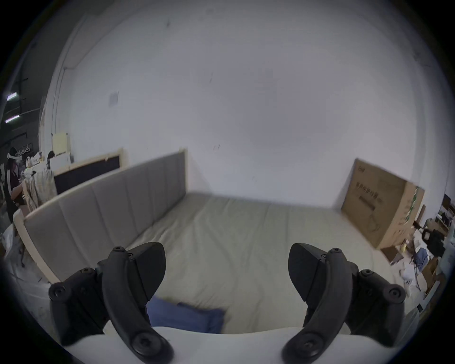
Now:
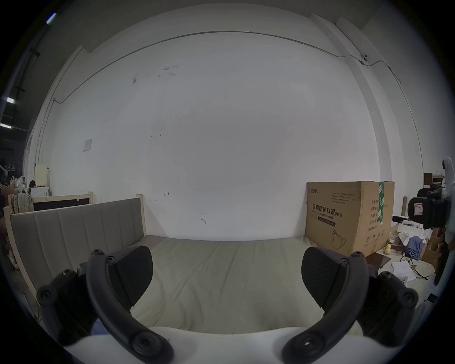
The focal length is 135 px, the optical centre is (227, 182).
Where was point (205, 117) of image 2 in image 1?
[264, 68]
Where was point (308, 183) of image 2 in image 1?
[356, 160]
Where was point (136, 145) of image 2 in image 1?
[178, 94]
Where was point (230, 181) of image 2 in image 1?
[288, 142]
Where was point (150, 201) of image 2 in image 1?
[196, 155]
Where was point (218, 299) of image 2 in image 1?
[286, 266]
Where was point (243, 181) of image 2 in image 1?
[301, 144]
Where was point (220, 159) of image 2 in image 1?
[281, 117]
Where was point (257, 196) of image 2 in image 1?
[311, 162]
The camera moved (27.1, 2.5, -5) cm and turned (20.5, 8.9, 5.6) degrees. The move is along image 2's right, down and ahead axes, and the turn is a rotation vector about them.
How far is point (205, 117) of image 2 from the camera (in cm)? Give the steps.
Same point in image 1: (264, 68)
Lens distortion: too large to triangulate
Depth ≈ 110.5 cm
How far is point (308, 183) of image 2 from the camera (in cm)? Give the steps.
Same point in image 1: (356, 160)
Lens distortion: too large to triangulate
Depth ≈ 108.4 cm
